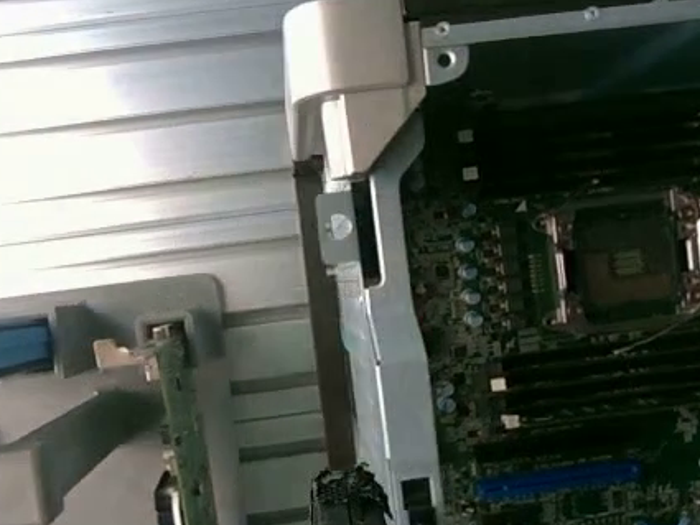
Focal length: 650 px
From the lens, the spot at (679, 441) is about 0.374m away.
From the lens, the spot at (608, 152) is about 0.374m away.
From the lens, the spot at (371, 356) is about 0.223m away.
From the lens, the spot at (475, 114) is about 0.361m away.
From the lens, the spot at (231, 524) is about 0.367m away.
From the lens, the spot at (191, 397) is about 0.326m away.
